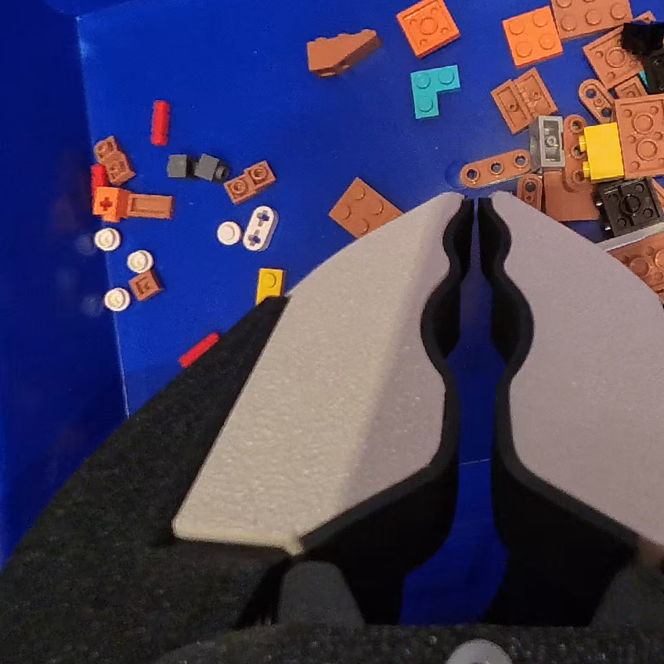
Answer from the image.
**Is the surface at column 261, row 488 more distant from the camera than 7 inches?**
nope

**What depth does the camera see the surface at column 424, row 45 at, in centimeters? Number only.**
19.7

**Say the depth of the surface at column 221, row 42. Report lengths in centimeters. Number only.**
22.7

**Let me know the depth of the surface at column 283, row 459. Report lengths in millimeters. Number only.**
78

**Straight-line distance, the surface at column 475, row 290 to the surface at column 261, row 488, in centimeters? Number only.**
13.5

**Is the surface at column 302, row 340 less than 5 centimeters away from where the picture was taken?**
nope

